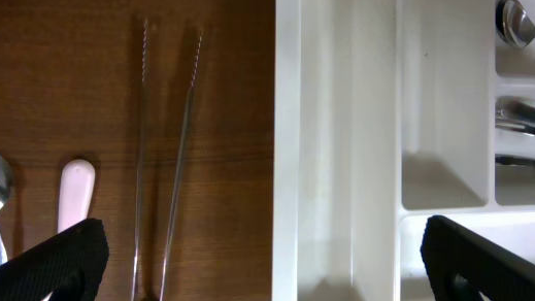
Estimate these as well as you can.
> How far is the thin metal utensil @ (191, 89) displaced sideways from the gripper fingers?
Left by 58 mm
> How far is the thin metal utensil @ (191, 89) in front of your fingers, counting only the gripper's forward direction?
About 173 mm
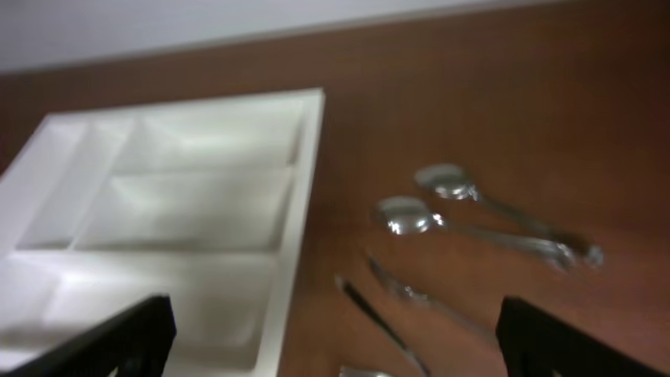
> How far is the thin metal utensil @ (342, 284) displaced sideways from the gripper fingers?
Right by 9 mm
> How far is the thin metal utensil @ (342, 284) in front of your fingers, counting only the gripper's forward direction?
About 194 mm
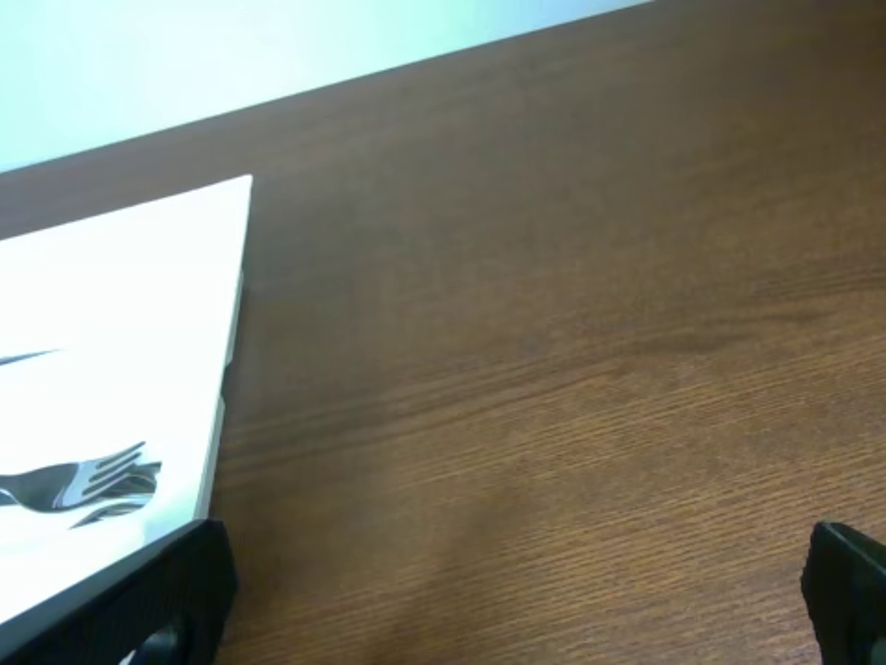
> How far is the fork @ (56, 488) displaced sideways from the gripper fingers?
Left by 218 mm
> How far is the fork @ (56, 488) in front of your fingers, counting only the gripper's forward direction?
About 152 mm
